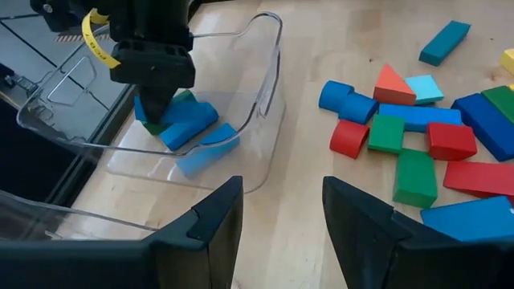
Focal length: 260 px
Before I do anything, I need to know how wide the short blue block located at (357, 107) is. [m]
0.034 m
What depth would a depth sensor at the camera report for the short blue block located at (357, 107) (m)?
0.276 m
